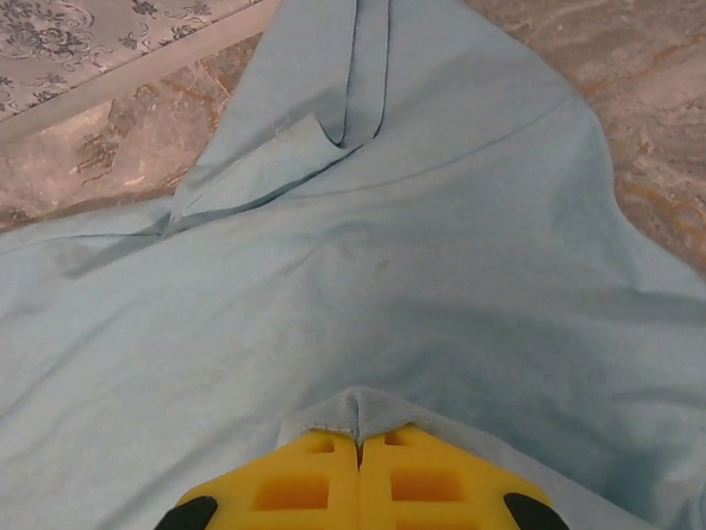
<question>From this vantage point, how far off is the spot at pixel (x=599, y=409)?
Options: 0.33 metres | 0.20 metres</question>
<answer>0.20 metres</answer>
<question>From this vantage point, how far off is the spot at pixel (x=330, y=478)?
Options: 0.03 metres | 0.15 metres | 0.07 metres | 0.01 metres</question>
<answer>0.07 metres</answer>
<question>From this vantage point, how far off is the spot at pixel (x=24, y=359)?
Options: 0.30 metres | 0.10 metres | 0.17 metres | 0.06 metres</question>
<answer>0.30 metres</answer>
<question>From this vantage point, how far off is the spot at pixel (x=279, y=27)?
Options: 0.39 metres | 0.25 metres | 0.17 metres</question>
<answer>0.25 metres</answer>
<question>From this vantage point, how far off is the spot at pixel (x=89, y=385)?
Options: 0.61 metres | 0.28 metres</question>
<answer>0.28 metres</answer>
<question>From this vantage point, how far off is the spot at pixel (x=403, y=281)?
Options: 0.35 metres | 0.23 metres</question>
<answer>0.23 metres</answer>
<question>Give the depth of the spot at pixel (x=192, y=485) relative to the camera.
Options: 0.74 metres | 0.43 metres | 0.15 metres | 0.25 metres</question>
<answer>0.25 metres</answer>
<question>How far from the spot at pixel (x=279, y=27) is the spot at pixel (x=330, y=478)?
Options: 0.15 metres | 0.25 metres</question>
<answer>0.25 metres</answer>
